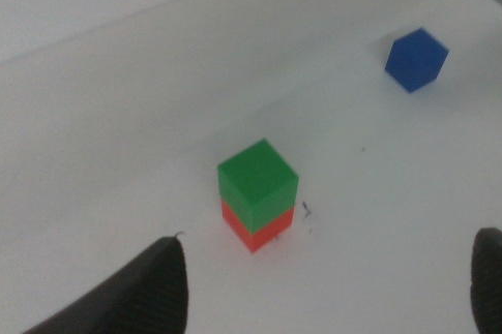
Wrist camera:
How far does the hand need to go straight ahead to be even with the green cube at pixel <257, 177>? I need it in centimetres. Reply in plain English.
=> The forward distance from the fingertips along the gripper's axis to the green cube at pixel <257, 177> is 26.6 cm.
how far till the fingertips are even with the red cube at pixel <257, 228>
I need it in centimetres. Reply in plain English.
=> The approach depth from the fingertips to the red cube at pixel <257, 228> is about 27.3 cm.
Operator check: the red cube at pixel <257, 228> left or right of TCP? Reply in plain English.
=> To bring the tool in line with the red cube at pixel <257, 228>, nudge it left.
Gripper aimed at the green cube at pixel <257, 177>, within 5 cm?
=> no
